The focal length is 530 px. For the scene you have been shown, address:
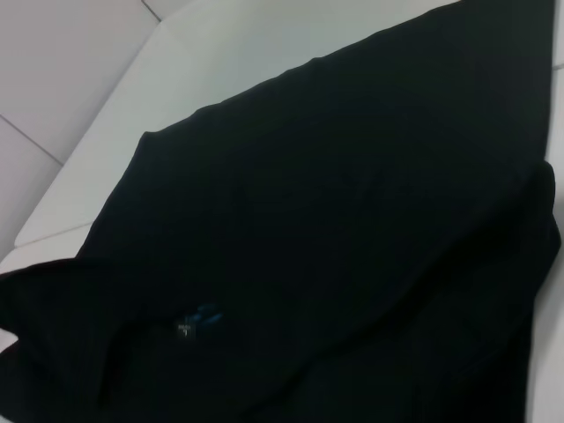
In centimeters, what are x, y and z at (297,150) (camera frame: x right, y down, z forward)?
(0.9, -5.5, 46.5)

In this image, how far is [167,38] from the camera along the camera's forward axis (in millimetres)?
1015

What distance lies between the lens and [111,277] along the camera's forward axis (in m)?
0.517

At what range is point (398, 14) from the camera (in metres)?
0.511

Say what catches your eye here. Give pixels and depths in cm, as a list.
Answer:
- small blue neck label (201, 318): 39.0 cm

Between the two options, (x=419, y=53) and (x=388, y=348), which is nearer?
(x=388, y=348)

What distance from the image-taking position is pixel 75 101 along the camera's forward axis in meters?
0.979

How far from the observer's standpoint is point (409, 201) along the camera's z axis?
339 millimetres

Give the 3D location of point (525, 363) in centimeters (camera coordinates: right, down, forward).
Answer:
(10.4, 6.6, 23.6)

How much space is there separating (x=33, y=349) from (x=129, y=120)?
1.493 feet

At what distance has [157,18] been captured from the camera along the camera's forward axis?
1.114 m

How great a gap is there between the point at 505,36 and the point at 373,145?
119 millimetres

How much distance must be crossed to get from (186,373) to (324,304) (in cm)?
11.1

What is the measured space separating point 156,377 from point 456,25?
35.3 cm

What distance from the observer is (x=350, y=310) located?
1.002 feet

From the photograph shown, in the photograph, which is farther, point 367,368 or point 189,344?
point 189,344

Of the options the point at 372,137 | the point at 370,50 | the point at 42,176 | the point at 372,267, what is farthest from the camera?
the point at 42,176

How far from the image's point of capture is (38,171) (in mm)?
923
